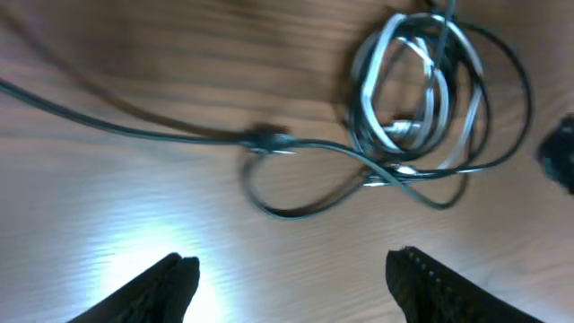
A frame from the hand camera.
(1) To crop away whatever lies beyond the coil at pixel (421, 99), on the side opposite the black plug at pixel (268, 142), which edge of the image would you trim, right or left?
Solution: right
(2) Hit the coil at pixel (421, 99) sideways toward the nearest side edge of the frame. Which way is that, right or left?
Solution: right
